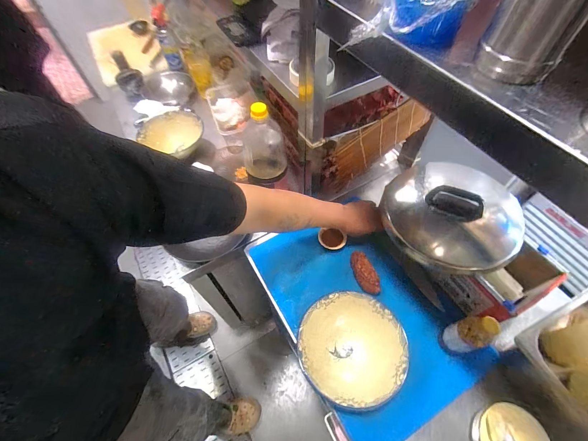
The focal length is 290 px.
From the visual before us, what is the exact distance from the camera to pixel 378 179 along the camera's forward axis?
873 mm

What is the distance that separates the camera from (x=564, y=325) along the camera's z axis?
0.578 meters

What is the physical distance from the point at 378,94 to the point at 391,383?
65.0cm

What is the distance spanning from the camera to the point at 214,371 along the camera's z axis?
4.385ft

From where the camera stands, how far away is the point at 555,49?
0.224 m

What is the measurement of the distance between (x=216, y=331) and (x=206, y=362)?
14.2 cm

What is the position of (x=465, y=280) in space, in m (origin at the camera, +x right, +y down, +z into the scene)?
(0.347, 0.122, 0.576)

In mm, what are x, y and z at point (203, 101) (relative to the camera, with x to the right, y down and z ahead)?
(-353, -465, 1114)

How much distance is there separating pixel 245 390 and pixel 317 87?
128.0 centimetres

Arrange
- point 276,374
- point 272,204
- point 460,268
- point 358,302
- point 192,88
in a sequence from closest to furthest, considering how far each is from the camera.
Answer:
point 272,204
point 460,268
point 358,302
point 192,88
point 276,374

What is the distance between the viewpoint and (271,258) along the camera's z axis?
2.324 feet

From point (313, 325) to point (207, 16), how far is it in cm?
123.7

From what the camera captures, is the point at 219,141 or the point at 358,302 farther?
the point at 219,141

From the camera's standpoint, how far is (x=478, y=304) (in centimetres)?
57.6

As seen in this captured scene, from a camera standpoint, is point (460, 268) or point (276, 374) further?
point (276, 374)

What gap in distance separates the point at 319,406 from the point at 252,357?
364 mm

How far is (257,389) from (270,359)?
0.438 feet

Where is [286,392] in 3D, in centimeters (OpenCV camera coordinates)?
(-3.3, 75.9, 125.9)

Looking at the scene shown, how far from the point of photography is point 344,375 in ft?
1.787

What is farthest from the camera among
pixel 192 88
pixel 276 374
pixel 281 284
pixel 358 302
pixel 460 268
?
pixel 276 374

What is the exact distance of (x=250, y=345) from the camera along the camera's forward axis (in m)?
1.379

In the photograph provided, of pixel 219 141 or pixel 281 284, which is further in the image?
pixel 219 141

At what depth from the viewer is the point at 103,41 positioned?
4.475ft
